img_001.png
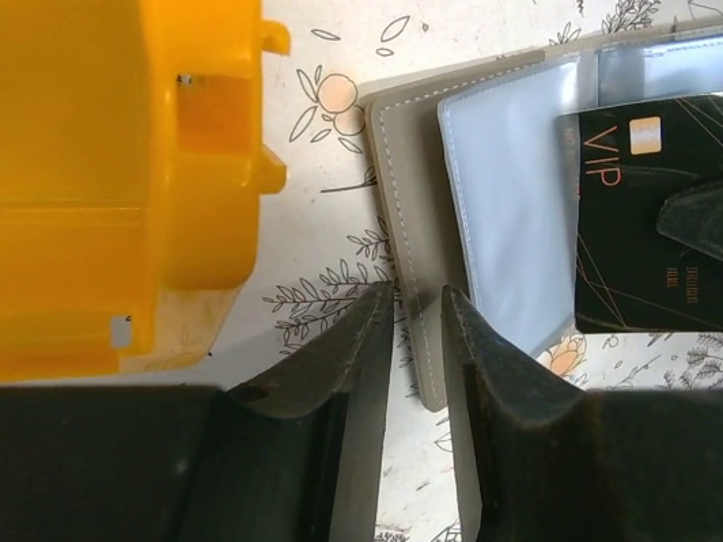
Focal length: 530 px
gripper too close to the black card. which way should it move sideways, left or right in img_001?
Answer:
left
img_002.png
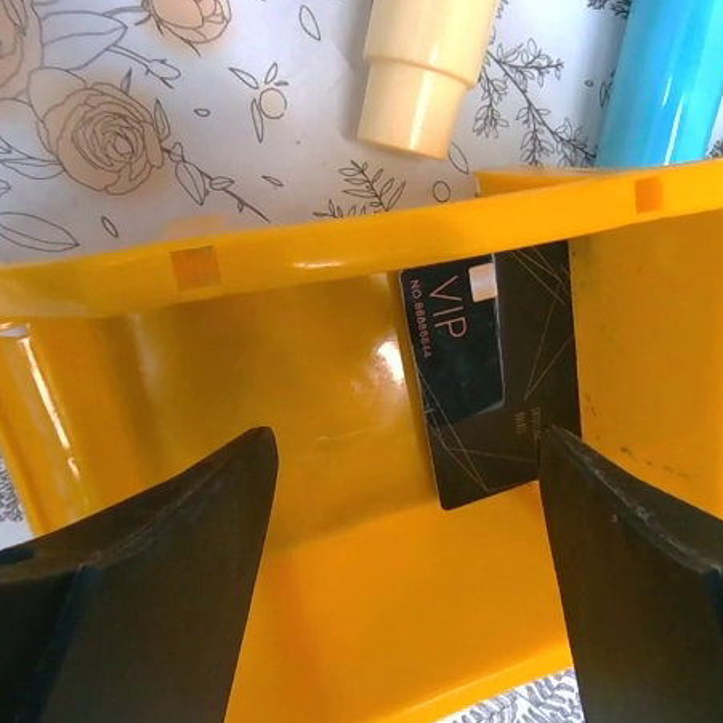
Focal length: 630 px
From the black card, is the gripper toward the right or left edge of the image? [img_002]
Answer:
left
